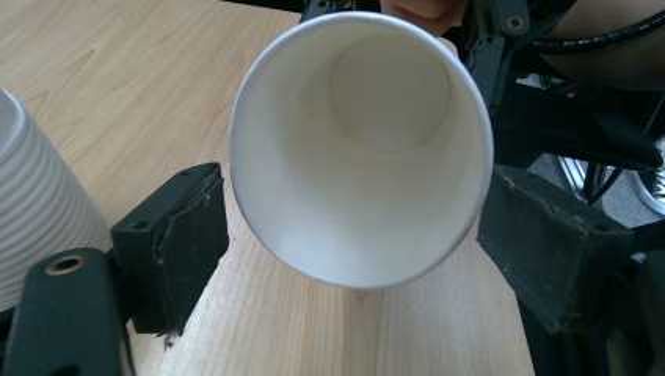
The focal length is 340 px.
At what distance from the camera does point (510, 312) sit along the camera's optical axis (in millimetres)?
211

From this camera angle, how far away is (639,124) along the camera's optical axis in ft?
1.28

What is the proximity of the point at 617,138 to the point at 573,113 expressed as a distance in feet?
0.17

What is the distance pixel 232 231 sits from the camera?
0.23 m

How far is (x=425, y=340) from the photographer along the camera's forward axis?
19.5 cm

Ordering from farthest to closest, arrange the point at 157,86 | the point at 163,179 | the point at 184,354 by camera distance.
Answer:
the point at 157,86, the point at 163,179, the point at 184,354

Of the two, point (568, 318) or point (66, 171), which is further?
point (66, 171)

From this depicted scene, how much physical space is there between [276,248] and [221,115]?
237mm

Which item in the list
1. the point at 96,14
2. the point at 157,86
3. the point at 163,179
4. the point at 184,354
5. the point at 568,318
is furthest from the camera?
the point at 96,14

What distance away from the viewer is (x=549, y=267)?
64mm

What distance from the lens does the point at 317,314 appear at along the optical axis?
19.7 cm

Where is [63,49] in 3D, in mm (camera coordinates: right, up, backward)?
(-264, 137, -331)

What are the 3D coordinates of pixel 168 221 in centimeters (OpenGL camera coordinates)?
(-3.1, -0.6, -6.4)

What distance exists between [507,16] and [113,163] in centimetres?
26.2

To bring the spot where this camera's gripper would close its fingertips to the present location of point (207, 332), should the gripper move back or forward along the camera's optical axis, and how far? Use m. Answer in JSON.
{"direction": "forward", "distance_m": 0.073}

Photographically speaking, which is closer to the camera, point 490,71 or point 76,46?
point 490,71

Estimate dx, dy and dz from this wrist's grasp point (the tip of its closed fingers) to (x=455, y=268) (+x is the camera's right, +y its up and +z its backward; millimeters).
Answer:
(72, -52, -115)

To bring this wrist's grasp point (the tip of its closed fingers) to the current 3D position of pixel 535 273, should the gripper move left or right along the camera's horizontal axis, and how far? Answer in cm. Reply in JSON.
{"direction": "right", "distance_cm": 3.1}

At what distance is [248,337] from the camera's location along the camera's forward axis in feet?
0.61

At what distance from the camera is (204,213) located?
0.245 ft

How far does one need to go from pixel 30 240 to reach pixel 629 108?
0.56 meters

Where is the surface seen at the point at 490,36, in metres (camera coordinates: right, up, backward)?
(0.056, 0.054, -0.121)

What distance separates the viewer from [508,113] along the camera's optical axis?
0.36 meters

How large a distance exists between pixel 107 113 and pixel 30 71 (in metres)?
0.10

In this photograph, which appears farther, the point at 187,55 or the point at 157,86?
the point at 187,55

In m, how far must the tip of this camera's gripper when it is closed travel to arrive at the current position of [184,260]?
0.06

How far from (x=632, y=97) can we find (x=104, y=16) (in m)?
0.61
